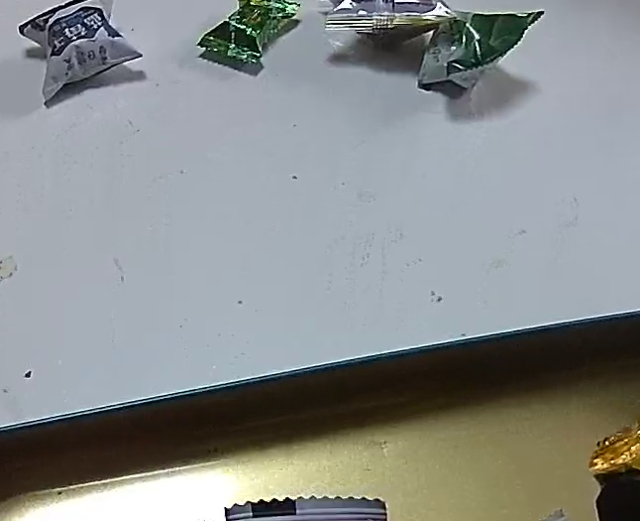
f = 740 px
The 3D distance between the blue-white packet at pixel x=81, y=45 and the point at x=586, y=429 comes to twenty-eight centimetres.
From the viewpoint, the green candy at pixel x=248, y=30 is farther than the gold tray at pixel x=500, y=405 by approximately eleven centimetres.
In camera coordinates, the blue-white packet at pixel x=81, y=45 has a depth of thirty-three centimetres.
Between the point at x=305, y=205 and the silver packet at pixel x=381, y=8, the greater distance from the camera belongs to the silver packet at pixel x=381, y=8.
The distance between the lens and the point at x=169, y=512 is twenty-one centimetres.
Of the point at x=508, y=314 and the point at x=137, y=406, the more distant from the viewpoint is the point at x=508, y=314.
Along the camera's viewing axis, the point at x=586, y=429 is twenty-five centimetres out.
